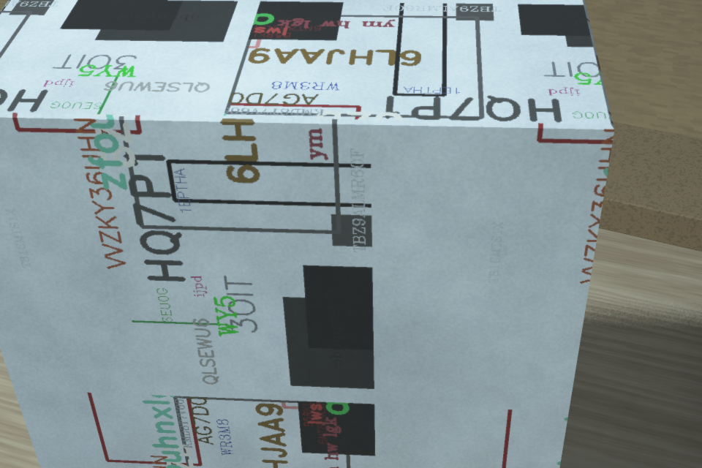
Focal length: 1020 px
Input: Using depth, how far is point (300, 450) from point (8, 393) in cm? Answer in JSON.
Output: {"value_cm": 21.2}
Input: Using depth, how far is point (669, 19) from point (624, 11) in cm? Answer in JSON.
Output: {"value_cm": 12.1}
Input: Using depth, how far is point (673, 154) from point (533, 84) in cm? Answer in JSON.
Output: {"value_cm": 34.6}
Input: How far does the camera sit from point (669, 19) in cm? Answer in JSON.
Output: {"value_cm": 274.6}
Input: Is point (533, 84) less than 14 centimetres from the camera? Answer in JSON.
Output: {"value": false}
